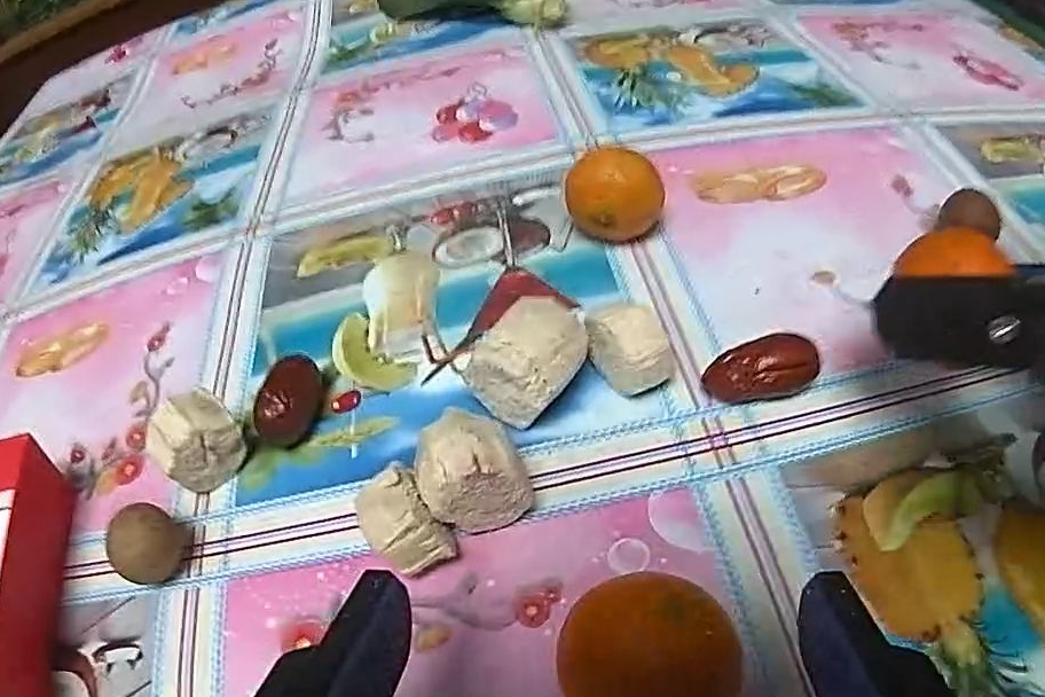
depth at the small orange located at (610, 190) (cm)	21.4
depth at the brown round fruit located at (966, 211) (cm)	21.3
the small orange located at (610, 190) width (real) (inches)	1.2
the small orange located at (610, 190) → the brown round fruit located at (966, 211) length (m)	0.121
